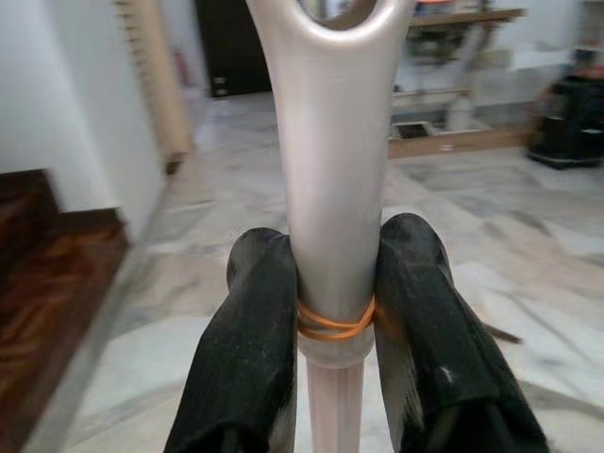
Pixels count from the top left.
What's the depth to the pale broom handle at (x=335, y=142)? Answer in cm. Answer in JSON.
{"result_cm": 6.8}
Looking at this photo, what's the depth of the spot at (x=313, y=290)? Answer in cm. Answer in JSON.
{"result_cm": 8.5}
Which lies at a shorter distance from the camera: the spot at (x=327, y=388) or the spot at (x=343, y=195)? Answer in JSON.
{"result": "spot at (x=343, y=195)"}
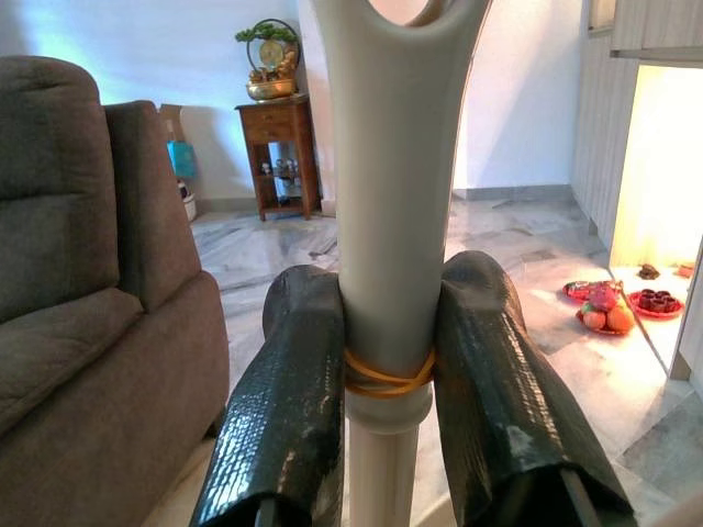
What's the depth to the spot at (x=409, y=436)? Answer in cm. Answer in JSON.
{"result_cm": 11.3}
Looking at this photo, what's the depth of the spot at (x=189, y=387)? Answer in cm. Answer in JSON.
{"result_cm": 91.5}
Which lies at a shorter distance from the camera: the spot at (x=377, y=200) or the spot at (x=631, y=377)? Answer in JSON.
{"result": "spot at (x=377, y=200)"}
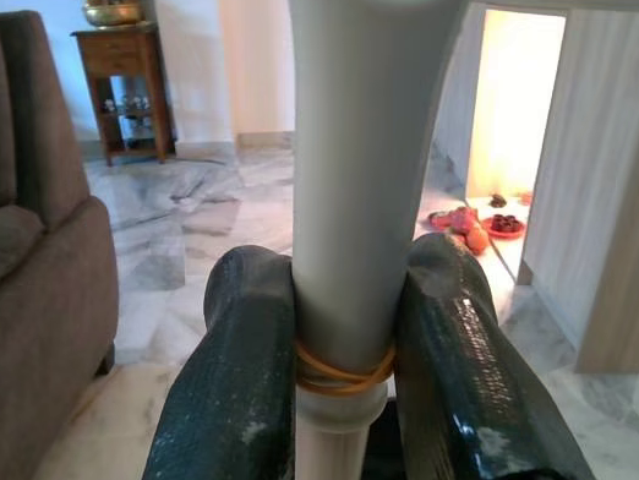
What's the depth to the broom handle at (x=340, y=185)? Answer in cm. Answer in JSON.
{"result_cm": 7.2}
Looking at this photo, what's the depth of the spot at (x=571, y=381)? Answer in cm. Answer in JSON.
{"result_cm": 115.1}
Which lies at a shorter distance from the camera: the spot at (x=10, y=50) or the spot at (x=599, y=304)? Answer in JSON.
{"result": "spot at (x=10, y=50)"}
